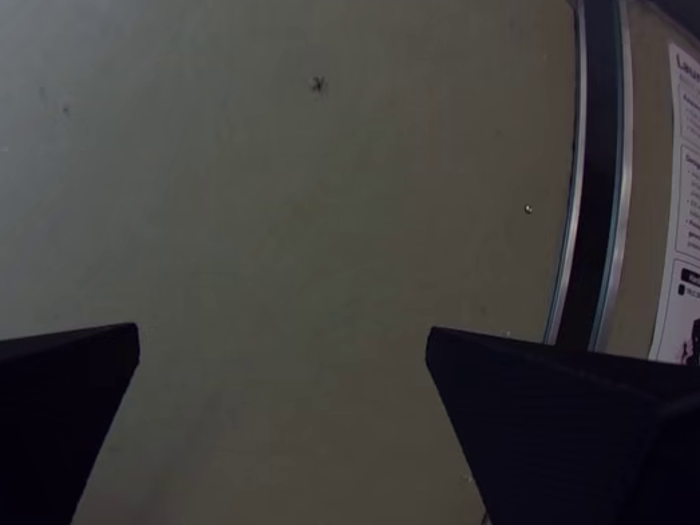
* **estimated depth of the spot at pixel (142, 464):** 462 millimetres
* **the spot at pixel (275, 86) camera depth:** 507 millimetres
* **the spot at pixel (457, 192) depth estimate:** 551 millimetres
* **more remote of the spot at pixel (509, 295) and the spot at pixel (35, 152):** The spot at pixel (509, 295)
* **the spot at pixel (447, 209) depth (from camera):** 548 millimetres
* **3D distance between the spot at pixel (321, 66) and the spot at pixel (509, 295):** 367 millimetres
